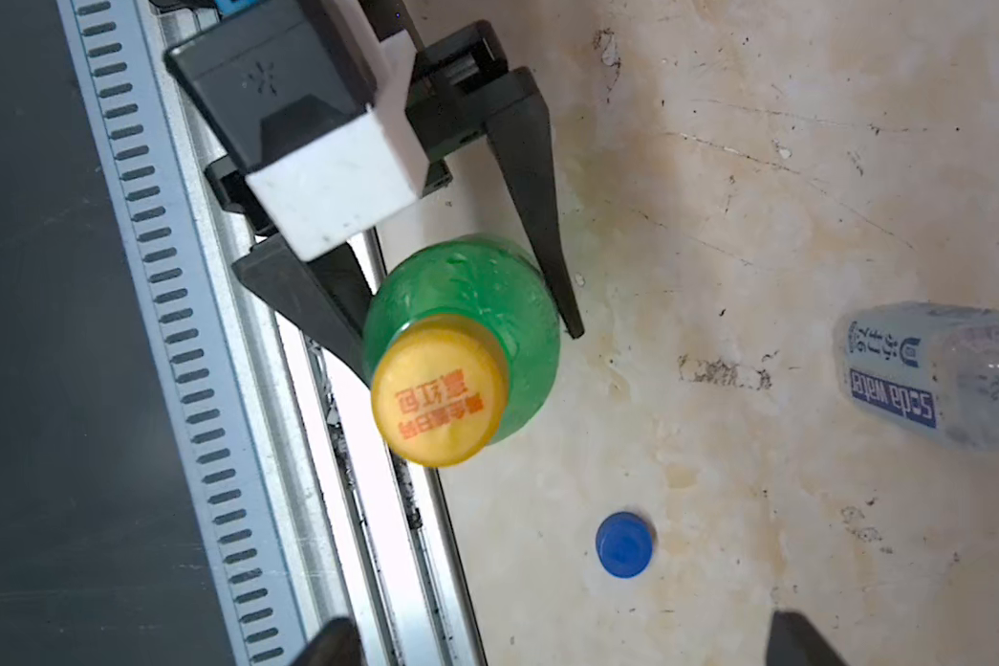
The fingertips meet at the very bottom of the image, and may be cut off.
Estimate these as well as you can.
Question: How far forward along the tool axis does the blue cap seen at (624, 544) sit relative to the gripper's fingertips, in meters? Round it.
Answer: Around 0.21 m to go.

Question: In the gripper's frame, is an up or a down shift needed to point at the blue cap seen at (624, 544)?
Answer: It's down.

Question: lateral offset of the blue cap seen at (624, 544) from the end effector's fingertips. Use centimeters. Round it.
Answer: Maybe 3 cm right.

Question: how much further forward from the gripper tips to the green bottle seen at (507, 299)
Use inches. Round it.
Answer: Still 5 in.

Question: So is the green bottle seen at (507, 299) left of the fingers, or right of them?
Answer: Easy: left.

